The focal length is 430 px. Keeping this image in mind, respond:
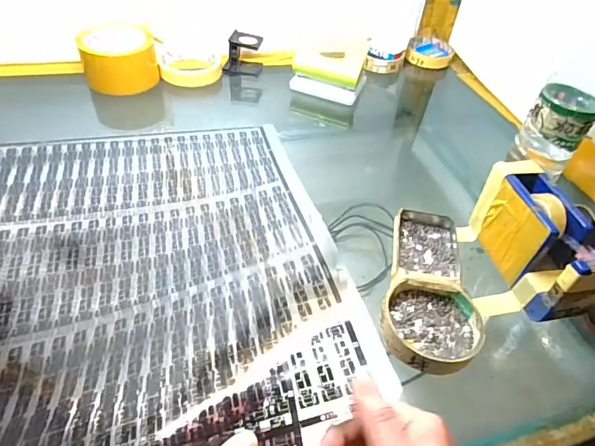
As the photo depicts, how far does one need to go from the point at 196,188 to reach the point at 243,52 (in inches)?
13.07

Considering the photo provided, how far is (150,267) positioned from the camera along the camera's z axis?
38.3cm

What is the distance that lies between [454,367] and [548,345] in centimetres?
30.0

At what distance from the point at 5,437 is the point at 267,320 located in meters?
0.174

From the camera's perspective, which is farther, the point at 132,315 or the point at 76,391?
the point at 132,315

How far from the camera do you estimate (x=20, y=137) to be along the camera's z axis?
69.7 cm

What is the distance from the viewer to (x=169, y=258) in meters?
0.389

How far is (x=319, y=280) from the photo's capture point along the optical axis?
32.3 cm

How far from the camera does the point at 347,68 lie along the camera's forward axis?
0.613 meters

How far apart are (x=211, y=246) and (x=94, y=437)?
0.175m

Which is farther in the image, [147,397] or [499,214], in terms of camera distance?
[499,214]

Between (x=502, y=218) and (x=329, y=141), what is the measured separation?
0.487 m

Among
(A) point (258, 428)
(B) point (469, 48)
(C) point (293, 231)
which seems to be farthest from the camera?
(B) point (469, 48)

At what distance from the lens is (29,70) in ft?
2.165

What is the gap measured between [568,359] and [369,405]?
17.14 inches

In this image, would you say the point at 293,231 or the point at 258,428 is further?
the point at 293,231

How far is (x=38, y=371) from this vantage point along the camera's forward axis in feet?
1.024

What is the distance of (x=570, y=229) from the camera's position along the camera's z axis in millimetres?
368

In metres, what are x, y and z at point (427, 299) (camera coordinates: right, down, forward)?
(0.118, 0.069, 0.384)

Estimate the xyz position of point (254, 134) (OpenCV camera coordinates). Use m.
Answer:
(-0.055, -0.114, 0.555)

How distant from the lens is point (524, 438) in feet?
1.019

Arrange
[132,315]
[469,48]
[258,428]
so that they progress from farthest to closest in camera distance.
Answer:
[469,48]
[132,315]
[258,428]

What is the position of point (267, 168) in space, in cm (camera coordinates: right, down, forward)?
(-3.4, -6.3, 49.4)
